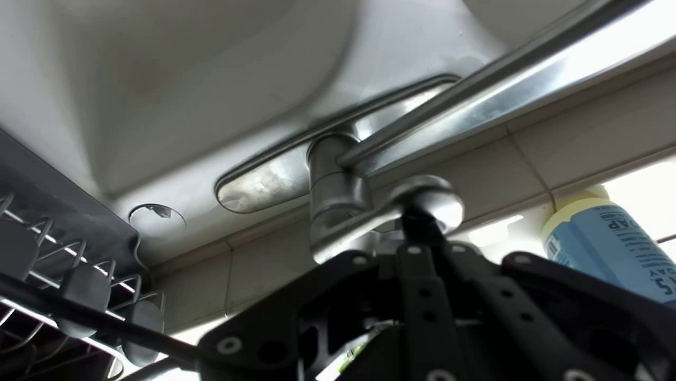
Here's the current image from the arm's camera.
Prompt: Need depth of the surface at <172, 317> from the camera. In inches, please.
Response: 15.8

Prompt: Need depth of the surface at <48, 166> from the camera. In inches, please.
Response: 12.5

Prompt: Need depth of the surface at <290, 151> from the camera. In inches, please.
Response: 13.6

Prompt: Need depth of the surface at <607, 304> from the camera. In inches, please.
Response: 3.9

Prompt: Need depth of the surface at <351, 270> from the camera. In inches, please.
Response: 4.5

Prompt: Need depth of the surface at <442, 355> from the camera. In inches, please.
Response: 2.9

